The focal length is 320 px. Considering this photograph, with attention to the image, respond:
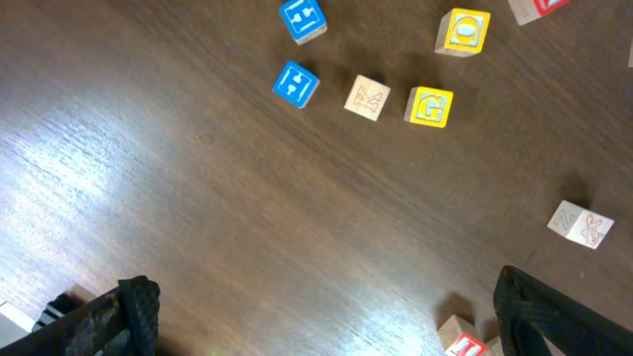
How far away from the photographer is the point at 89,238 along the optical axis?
365mm

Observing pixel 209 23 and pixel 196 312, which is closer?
pixel 209 23

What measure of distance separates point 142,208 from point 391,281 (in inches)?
11.10

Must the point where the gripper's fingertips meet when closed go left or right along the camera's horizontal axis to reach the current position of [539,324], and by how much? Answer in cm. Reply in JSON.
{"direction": "right", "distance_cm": 5.2}

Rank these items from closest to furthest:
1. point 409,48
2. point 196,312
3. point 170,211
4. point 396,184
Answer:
point 409,48 < point 396,184 < point 170,211 < point 196,312

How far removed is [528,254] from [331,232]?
0.669ft

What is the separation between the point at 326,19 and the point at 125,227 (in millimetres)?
308

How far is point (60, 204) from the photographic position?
1.173 ft

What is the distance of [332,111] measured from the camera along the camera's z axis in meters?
0.31

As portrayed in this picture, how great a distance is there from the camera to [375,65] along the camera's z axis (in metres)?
0.30

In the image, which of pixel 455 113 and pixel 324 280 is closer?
pixel 455 113

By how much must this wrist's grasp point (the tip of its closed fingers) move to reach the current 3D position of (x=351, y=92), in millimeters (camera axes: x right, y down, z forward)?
(30, -108, 181)

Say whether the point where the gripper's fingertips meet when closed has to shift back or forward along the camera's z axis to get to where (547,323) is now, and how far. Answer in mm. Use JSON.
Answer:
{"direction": "back", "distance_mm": 24}

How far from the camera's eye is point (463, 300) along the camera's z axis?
34.5cm

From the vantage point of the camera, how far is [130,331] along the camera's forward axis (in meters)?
0.07

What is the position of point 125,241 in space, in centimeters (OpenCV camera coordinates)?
(-21.8, 7.2, 36.1)

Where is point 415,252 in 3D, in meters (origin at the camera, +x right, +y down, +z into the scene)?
(0.104, 0.078, 0.337)

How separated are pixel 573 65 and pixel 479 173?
0.406 ft

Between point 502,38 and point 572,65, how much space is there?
0.223ft

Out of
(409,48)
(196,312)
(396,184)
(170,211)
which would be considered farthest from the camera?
(196,312)

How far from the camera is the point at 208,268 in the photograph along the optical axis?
0.36 meters

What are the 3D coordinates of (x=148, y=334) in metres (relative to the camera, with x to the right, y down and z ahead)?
(-0.045, 0.042, 0.085)

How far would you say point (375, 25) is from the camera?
0.29 meters

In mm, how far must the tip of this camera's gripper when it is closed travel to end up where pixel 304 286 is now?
275

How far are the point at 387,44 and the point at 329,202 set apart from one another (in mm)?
161

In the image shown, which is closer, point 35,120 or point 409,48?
point 409,48

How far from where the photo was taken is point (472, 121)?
30.4 centimetres
